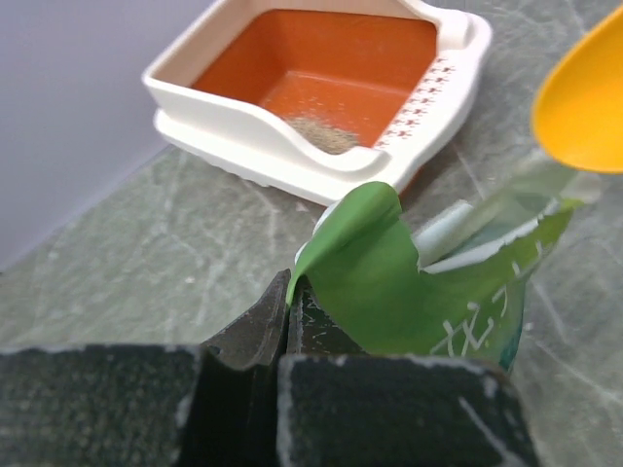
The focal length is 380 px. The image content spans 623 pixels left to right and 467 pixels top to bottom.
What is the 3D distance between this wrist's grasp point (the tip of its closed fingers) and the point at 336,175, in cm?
22.7

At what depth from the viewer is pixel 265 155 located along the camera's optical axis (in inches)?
16.10

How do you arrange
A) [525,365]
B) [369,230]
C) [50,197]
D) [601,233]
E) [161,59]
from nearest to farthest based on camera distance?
1. [369,230]
2. [525,365]
3. [601,233]
4. [161,59]
5. [50,197]

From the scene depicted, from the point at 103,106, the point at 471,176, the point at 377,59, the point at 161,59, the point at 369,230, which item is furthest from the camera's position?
the point at 103,106

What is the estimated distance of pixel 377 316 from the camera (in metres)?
0.170

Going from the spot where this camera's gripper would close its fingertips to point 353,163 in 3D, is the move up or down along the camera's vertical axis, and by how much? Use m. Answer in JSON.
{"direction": "up", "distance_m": 0.084}

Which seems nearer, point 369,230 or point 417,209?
point 369,230

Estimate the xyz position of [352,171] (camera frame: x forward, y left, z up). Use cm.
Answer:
(35.2, -3.9, 5.9)

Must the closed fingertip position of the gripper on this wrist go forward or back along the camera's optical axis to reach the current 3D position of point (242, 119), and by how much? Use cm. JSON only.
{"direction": "forward", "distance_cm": 24.3}

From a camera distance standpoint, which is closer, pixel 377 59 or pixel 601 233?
pixel 601 233

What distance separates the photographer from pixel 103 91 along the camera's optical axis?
578 mm

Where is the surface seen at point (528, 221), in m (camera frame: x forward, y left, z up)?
(0.197, -0.113, 0.008)

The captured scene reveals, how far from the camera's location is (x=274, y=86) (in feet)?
2.140

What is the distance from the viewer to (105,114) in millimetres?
600

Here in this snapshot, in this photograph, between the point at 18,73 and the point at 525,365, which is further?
the point at 18,73

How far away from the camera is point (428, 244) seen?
0.671 ft

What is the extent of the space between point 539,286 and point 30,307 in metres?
0.698

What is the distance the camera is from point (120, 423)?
0.099ft

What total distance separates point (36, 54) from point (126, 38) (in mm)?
117

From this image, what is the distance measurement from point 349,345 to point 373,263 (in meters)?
0.089

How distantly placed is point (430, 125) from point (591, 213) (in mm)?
192

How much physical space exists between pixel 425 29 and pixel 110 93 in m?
0.467

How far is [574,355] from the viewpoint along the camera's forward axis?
0.330 m

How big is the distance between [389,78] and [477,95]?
0.123m

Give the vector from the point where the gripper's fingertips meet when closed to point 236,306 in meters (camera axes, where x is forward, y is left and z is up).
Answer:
(0.319, 0.085, -0.069)

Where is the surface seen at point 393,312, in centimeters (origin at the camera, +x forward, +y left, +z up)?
(17.6, -3.9, -3.5)

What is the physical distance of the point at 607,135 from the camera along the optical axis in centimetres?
13.0
